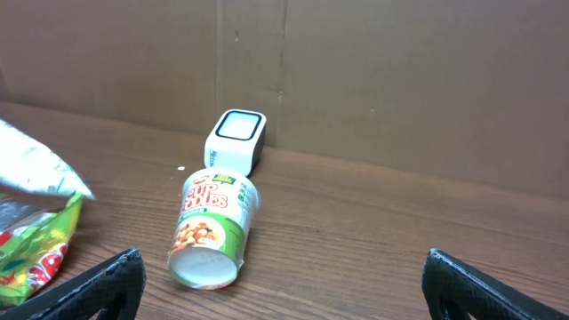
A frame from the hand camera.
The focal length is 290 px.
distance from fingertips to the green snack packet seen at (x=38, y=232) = 31.3 cm
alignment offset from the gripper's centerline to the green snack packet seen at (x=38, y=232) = 24.5 cm left, 11.5 cm down
